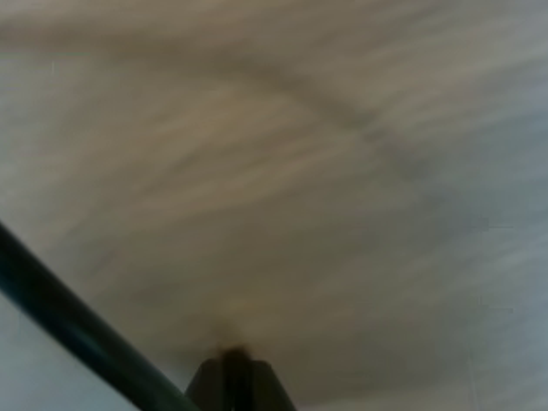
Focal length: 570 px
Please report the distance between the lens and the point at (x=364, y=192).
3.6 inches.
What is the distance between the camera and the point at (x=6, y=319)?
3.7 inches.
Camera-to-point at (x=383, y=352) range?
3.9 inches.
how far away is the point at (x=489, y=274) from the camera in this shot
3.8 inches.
